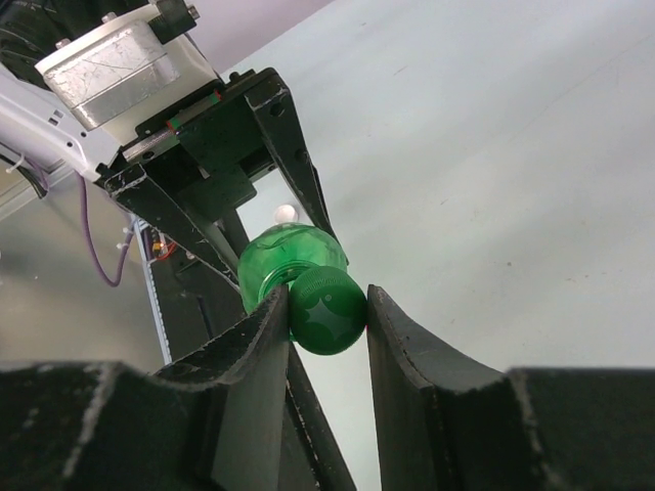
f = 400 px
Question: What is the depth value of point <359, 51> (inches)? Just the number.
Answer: 25.1

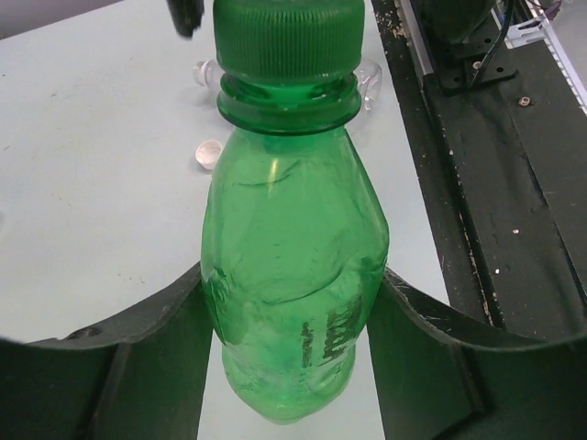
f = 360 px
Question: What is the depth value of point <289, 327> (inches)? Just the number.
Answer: 4.1

